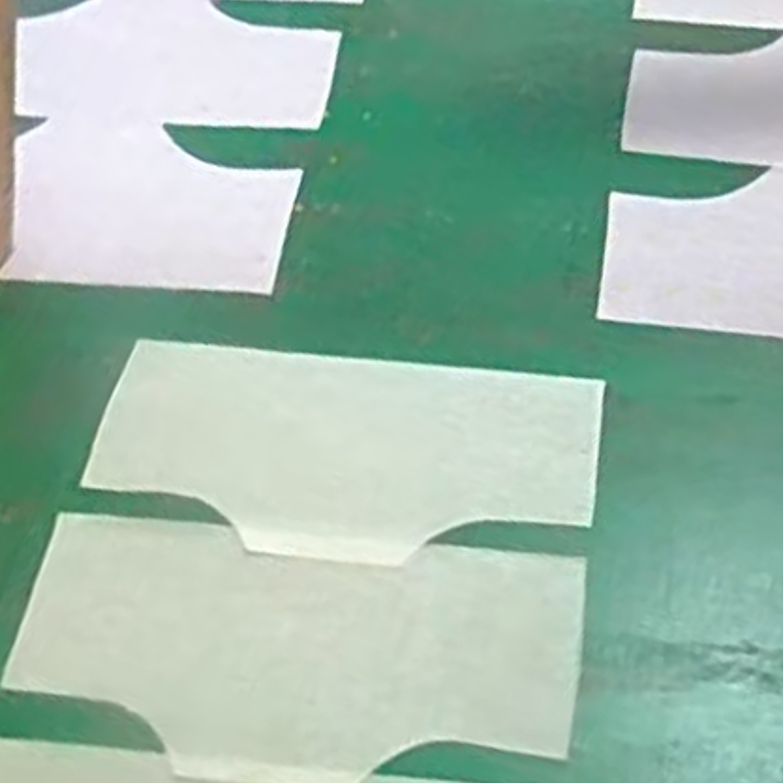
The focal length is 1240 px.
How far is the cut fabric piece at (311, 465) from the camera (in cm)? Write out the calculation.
Edges: (91, 441), (598, 486)
Actual size ~ 28.5 cm
Apparent size = sqrt((598 - 91)**2 + (486 - 441)**2) = 509 px
Distance from the camera = focal length * actual size / apparent size = 1240 * 28.5 / 509 = 69.4 cm
